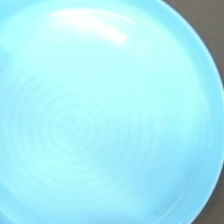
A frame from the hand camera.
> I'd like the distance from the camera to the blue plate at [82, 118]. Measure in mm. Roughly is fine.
264 mm
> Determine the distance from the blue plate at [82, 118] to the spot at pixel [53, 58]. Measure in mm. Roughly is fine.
42 mm
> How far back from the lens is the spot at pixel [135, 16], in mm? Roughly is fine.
253 mm
